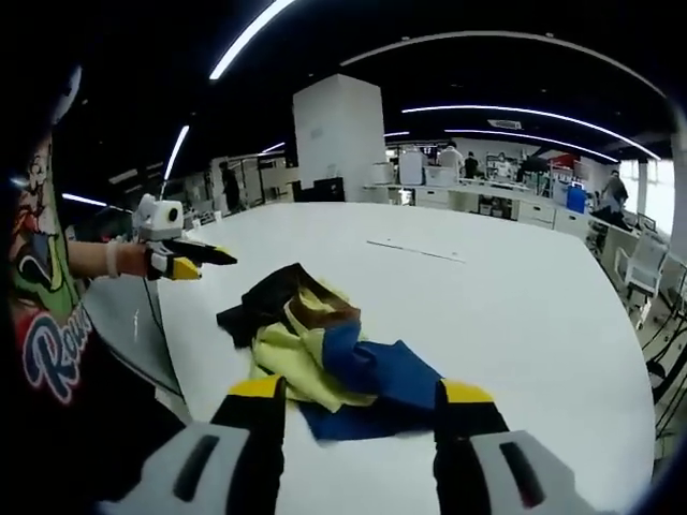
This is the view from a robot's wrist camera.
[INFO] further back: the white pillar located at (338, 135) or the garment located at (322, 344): The white pillar.
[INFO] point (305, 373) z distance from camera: 8 inches.
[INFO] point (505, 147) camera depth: 171 inches.
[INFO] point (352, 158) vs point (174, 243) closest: Point (174, 243).
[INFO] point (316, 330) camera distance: 9 inches.
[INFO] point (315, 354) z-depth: 8 inches.
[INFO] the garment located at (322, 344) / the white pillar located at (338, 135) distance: 117 inches.
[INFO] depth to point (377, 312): 13 inches.
